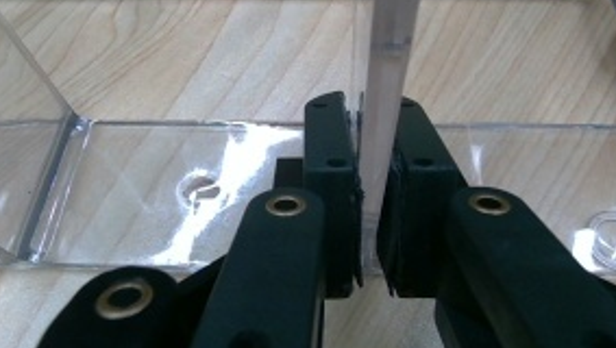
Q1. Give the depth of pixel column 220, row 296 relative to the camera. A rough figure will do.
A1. 58 millimeters

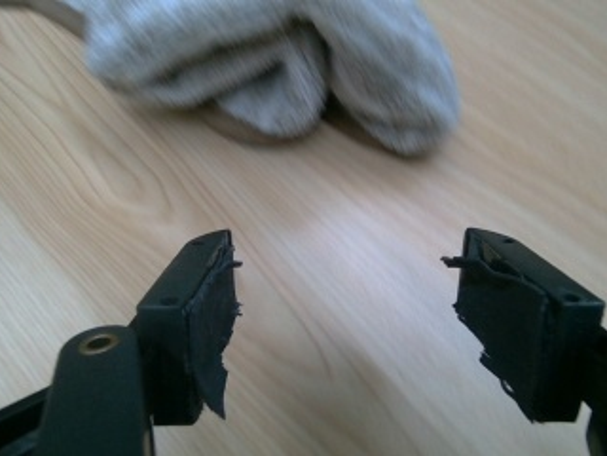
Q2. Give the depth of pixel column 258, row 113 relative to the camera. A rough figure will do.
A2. 159 millimeters

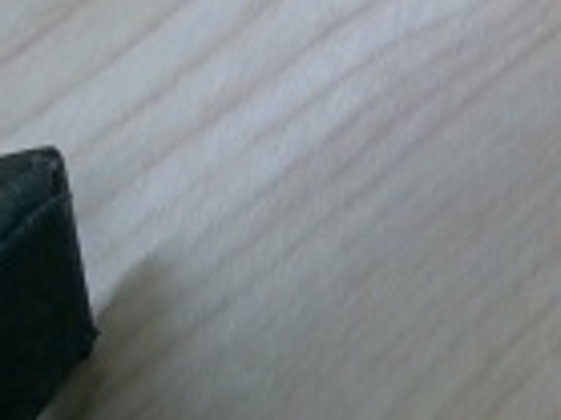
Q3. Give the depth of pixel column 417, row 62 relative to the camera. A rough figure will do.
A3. 107 millimeters

